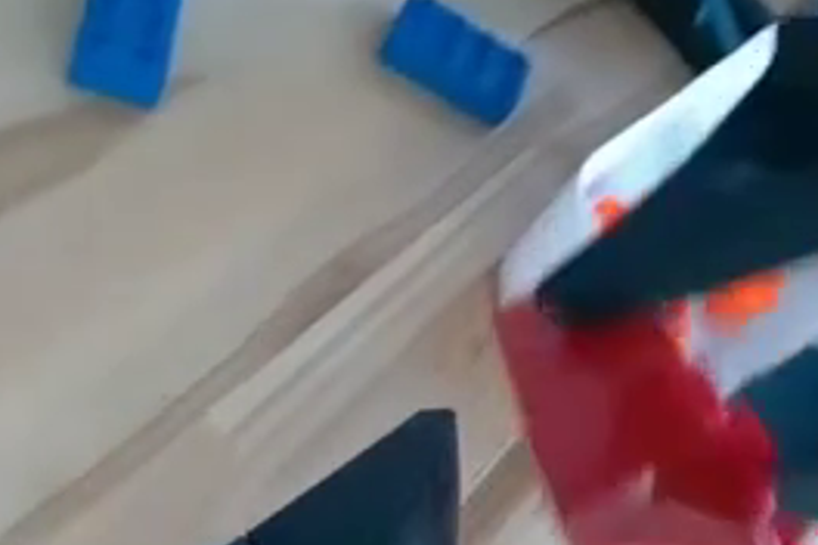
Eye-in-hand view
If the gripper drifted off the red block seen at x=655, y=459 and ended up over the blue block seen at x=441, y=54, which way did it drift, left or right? Left
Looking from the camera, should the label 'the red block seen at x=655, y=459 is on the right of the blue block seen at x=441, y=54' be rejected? No
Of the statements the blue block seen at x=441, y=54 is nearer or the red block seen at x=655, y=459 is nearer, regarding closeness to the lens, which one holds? The red block is nearer
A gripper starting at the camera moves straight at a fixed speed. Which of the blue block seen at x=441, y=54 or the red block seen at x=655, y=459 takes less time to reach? The red block
